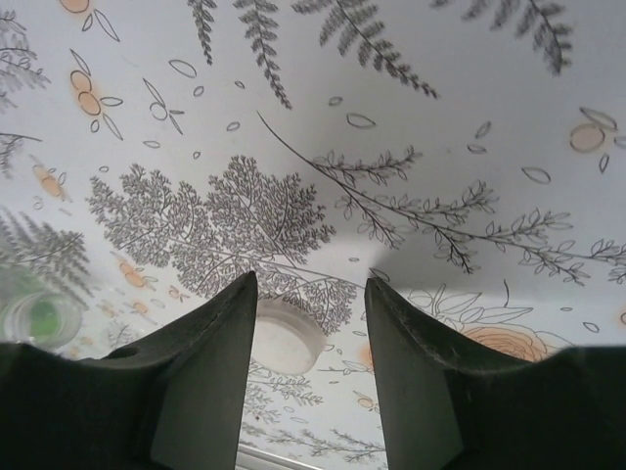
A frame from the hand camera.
Question: Distance of pixel (198, 350) from the lens? Report lengths in centimeters. Round it. Spell it out.
Answer: Eight centimetres.

Question: Distance of pixel (343, 387) from the lens? Report lengths in centimeters. Round it. Spell it out.
Answer: Twenty centimetres.

Question: Distance of pixel (305, 250) from the lens? Report lengths in centimeters. Round it. Spell it out.
Answer: Fifteen centimetres.

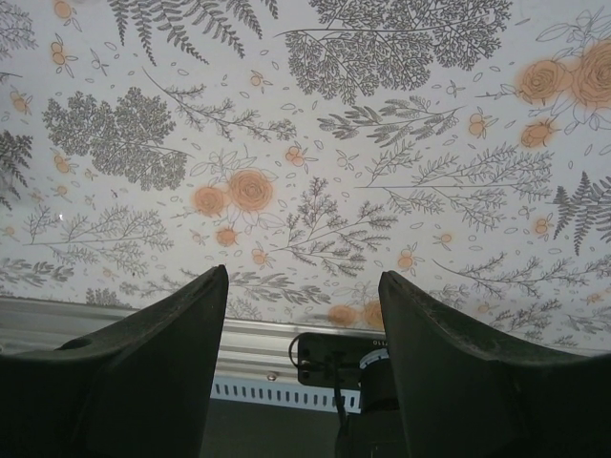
Question: Distance of pixel (115, 434) from the lens? Report lengths in centimeters. Round it. Spell it out.
Answer: Seven centimetres.

Question: Distance of pixel (380, 240) from the lens? Report lengths in centimeters. Round it. Spell it out.
Answer: Thirty-four centimetres.

Question: Distance of pixel (446, 415) from the lens? Report lengths in centimeters. Round it. Spell it out.
Answer: Eight centimetres.

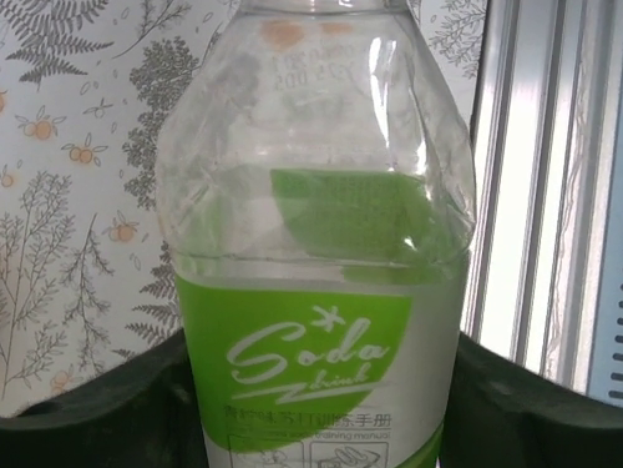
Question: Distance of pixel (217, 194) from the lens? Report lengths in centimeters. Round it. Spell it out.
Answer: Eight centimetres.

Question: Distance of pixel (371, 125) from the lens? Report lengths in centimeters. Round it. Spell it out.
Answer: Seven centimetres.

Question: Distance of pixel (298, 363) from the lens? Report lengths in centimeters. Round it. Spell it out.
Answer: Eight centimetres.

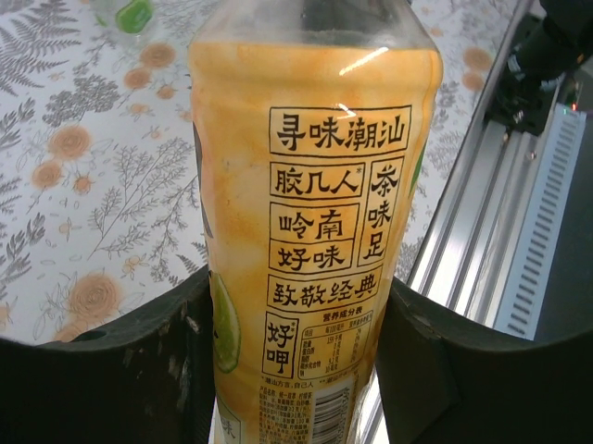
Question: Distance of pixel (166, 133) from the lens? Report lengths in centimeters. Round it. Spell it out.
Answer: Forty centimetres.

Question: Distance of pixel (153, 356) from the lens? Report lengths in centimeters. Round it. Spell it out.
Answer: Seven centimetres.

Question: Distance of pixel (479, 252) from the lens? Report lengths in centimeters. Round it. Spell it out.
Answer: Thirty-eight centimetres.

